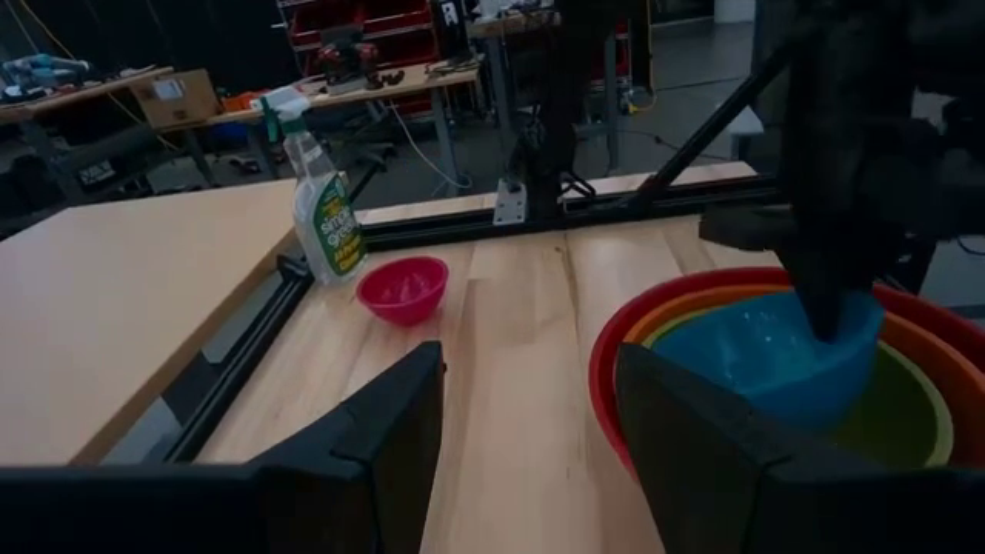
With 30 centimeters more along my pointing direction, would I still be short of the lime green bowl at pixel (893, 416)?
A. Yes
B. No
B
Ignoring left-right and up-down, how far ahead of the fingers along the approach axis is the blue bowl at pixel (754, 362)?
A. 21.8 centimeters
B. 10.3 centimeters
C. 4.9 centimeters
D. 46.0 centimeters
A
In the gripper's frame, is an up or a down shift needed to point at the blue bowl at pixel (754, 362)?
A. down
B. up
A
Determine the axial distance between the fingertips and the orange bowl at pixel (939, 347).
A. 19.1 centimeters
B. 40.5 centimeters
A
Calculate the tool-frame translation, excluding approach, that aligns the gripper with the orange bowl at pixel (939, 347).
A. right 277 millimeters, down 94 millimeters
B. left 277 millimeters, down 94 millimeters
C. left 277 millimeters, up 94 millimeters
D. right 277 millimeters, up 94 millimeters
A
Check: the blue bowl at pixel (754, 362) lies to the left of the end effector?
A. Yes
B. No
B
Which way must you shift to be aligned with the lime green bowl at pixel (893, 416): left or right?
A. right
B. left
A
